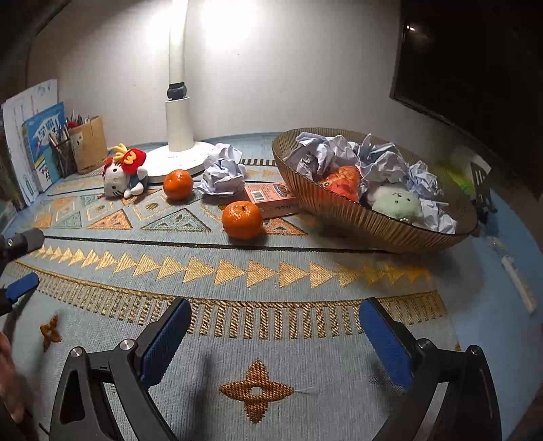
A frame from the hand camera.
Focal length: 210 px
<question>Please compute the straight-line distance between the white desk lamp at x=178, y=136 and the orange box at x=272, y=198. In cm, please. Return JSON.</question>
<answer>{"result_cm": 24.1}</answer>
<question>Please compute the straight-line distance between the Hello Kitty plush at x=124, y=176 and pixel x=326, y=302. In cm, please. Return JSON.</question>
<answer>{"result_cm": 30.1}</answer>
<question>Please compute the straight-line distance between the orange snack bag at x=343, y=178 and the ribbed brown basket at x=356, y=212. In cm, please. Return JSON.</question>
<answer>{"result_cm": 7.1}</answer>
<question>Please compute the straight-line distance between the green plush at x=397, y=204 and pixel x=401, y=91. In cm, please. Return JSON.</question>
<answer>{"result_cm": 23.9}</answer>
